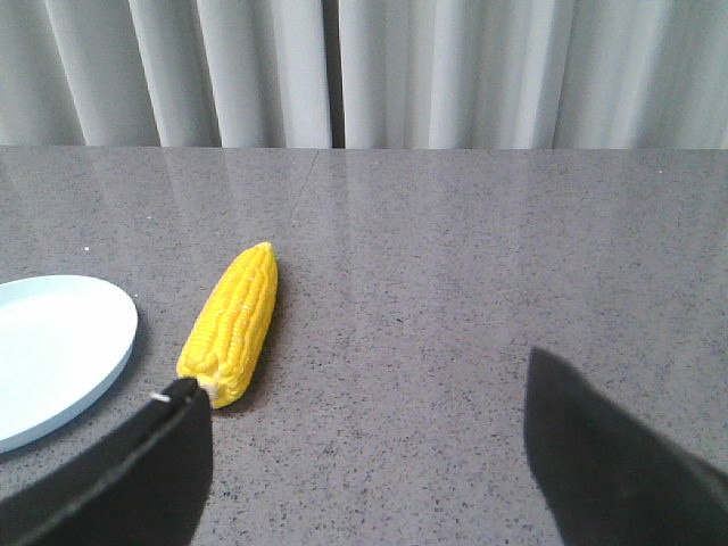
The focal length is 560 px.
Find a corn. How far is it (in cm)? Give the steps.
Position in the image: (221, 352)
Endpoints: (204, 307), (264, 336)
Span in pixels = sqrt((264 - 204)^2 + (336 - 307)^2) = 67 px
Physical span ≈ 4.7 cm
Depth = focal length * physical span / span in pixels = 560 * 4.7 / 67 = 39.3 cm
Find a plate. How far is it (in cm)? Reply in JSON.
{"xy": [66, 324], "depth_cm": 45.3}
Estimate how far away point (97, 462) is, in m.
0.08
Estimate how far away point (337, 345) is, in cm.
42.8
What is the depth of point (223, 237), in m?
0.57
